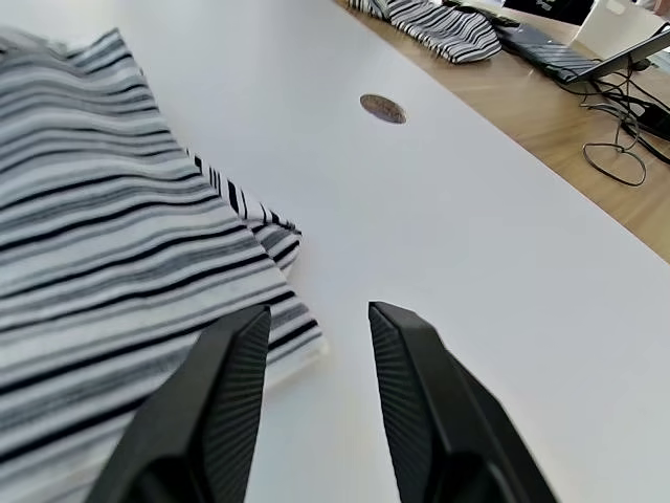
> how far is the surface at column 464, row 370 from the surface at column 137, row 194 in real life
15.9 cm
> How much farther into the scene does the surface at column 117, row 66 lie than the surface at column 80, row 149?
5.6 cm
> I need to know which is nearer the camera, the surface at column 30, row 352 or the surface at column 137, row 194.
The surface at column 30, row 352
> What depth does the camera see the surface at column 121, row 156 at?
16.3 cm
